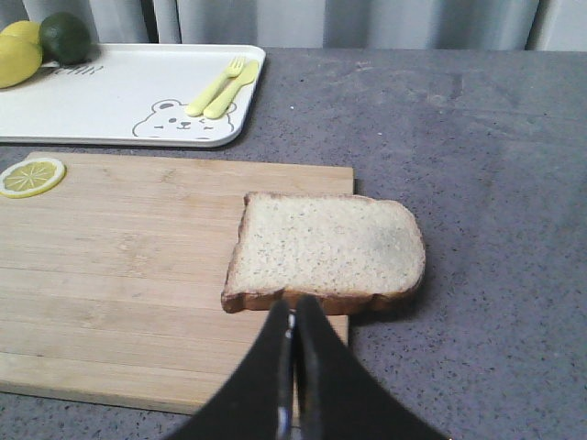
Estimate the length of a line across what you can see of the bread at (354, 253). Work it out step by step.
Actual size ≈ 13.5 cm
Opposite edges: (233, 252), (424, 255)
Size in pixels = √((424 − 233)² + (255 − 252)²) = 191 px
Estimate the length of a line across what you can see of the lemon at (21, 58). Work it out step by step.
Actual size ≈ 5.6 cm
Opposite edges: (21, 38), (21, 82)
Size in pixels = 82 − 38 = 44 px
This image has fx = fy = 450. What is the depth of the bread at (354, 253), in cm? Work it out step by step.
Depth = focal length × actual size ÷ size in pixels = 450 × 13.5 ÷ 191 = 31.8 cm
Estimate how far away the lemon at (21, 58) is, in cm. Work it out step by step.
Depth = focal length × actual size ÷ size in pixels = 450 × 5.6 ÷ 44 = 57.3 cm
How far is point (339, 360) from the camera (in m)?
0.082
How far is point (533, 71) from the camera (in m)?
0.612
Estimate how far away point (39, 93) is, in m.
0.588
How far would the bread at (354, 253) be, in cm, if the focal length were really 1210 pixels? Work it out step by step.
Depth = focal length × actual size ÷ size in pixels = 1210 × 13.5 ÷ 191 = 85.5 cm
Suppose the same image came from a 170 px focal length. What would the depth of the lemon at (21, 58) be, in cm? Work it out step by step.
Depth = focal length × actual size ÷ size in pixels = 170 × 5.6 ÷ 44 = 21.6 cm
